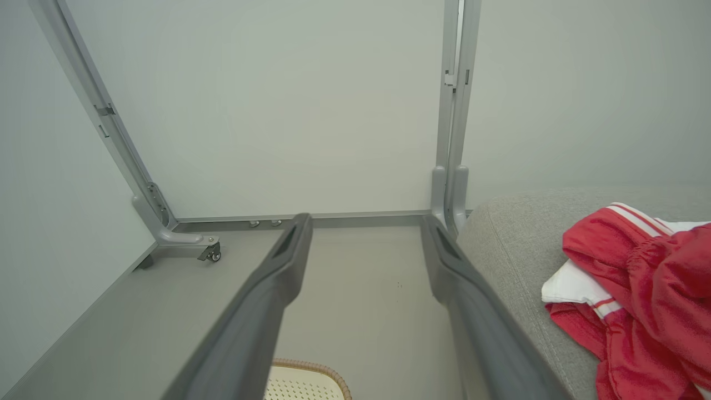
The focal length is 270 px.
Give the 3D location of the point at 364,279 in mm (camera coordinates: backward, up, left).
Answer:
(-778, -232, -26)

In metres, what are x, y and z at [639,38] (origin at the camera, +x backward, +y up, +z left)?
(-0.596, 0.375, -0.666)

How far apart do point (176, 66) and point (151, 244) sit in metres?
0.557

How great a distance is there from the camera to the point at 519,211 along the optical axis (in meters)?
0.424

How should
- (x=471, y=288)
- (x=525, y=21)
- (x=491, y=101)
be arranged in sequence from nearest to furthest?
(x=471, y=288) < (x=525, y=21) < (x=491, y=101)

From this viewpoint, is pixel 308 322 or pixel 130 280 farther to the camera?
pixel 130 280

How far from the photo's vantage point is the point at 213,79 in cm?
73.4

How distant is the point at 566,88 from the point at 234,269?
42.09 inches

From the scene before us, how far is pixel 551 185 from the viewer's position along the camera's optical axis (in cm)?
81.0

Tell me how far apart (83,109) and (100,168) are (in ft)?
0.502

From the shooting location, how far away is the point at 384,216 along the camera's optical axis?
0.944m

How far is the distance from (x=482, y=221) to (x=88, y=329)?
105.7 cm

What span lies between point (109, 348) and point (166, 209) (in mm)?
462

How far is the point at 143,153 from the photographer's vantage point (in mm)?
868

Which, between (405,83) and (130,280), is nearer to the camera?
(405,83)

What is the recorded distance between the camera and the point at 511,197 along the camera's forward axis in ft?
1.520

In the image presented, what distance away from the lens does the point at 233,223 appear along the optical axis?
104.3 cm

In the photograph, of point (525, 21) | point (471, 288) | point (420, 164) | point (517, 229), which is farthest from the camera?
point (420, 164)

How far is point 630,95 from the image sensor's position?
0.661m

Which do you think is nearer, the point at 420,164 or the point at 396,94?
the point at 396,94

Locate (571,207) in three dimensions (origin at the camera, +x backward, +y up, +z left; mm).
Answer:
(-399, -13, -322)

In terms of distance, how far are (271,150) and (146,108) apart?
383mm

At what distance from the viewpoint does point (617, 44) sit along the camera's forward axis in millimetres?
608
